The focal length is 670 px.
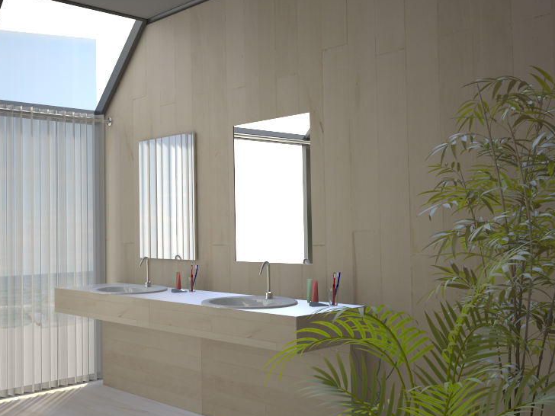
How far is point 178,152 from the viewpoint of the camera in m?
4.67

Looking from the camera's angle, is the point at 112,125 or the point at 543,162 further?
the point at 112,125

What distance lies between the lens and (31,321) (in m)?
4.82

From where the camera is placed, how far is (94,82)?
15.2 m

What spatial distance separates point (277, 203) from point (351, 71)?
0.90 meters

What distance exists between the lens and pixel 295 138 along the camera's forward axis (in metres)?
3.93

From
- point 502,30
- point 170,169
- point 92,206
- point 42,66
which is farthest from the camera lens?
point 42,66

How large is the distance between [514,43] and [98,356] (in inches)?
150

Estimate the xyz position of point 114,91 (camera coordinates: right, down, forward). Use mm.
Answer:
(-1289, -921, 5280)

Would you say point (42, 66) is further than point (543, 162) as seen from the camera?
Yes

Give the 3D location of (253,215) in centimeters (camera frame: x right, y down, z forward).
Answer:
(-15, 4, 418)

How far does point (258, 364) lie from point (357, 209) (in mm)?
1101

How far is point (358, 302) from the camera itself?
3.60 metres

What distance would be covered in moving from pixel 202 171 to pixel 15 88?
1143 cm

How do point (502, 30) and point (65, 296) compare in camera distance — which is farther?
point (65, 296)

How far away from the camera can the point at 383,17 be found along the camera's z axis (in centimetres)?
350

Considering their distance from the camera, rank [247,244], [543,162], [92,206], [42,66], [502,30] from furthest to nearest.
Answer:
[42,66]
[92,206]
[247,244]
[502,30]
[543,162]

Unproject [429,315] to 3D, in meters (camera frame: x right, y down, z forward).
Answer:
(0.73, 0.52, 3.31)

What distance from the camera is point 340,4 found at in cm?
370

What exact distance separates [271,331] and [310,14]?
1.81 metres

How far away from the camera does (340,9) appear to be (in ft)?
12.1

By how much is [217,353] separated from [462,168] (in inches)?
76.2

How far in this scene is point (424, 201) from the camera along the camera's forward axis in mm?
3328
